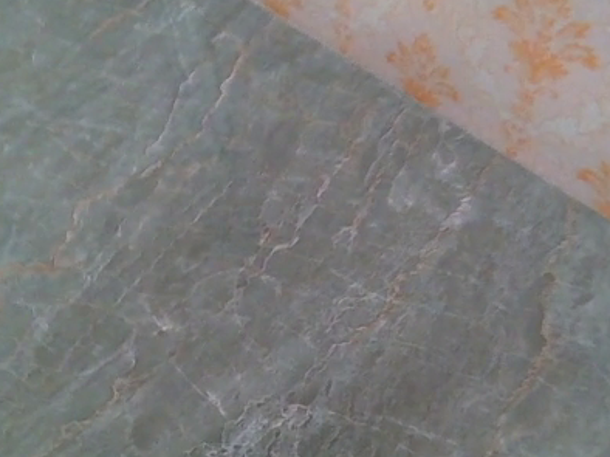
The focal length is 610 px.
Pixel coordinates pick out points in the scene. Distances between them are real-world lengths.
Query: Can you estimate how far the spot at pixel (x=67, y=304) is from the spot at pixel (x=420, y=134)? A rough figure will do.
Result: 18 centimeters
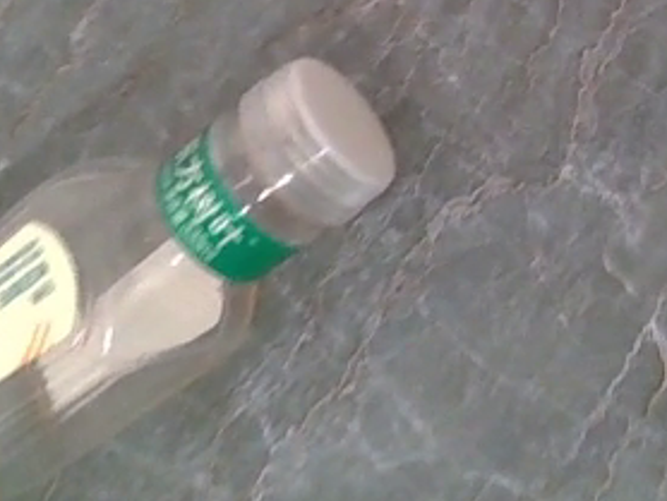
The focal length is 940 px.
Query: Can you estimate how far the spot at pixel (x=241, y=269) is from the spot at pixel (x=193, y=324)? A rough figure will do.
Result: 2 centimeters
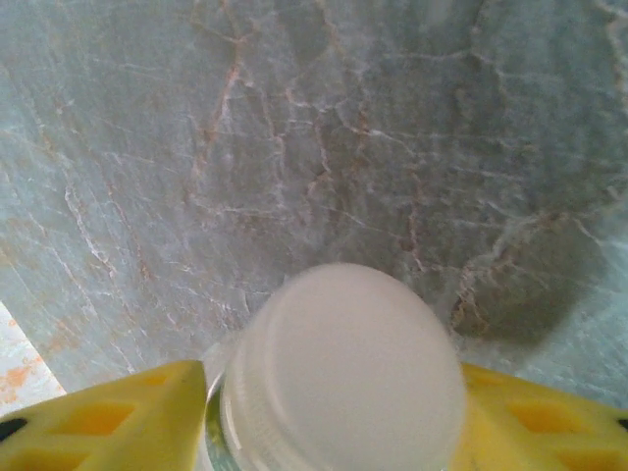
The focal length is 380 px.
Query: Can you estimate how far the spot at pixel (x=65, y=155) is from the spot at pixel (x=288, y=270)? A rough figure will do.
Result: 9 centimeters
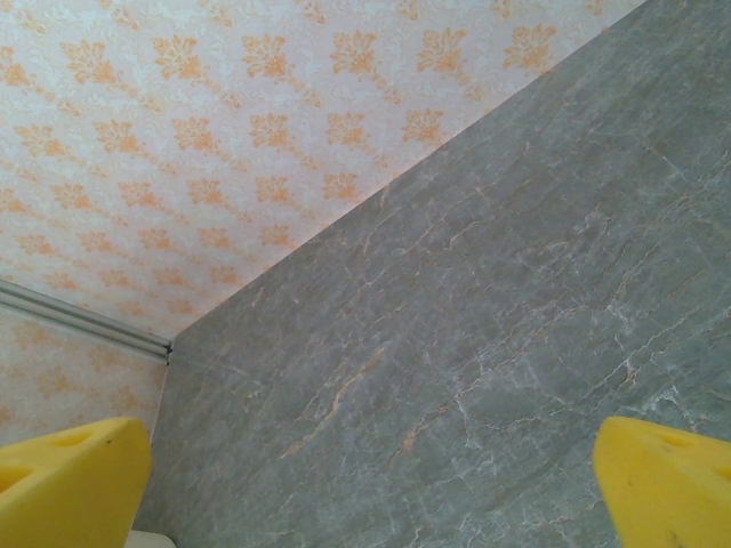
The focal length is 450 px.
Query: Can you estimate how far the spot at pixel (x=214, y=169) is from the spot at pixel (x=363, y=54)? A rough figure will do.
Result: 25 centimeters
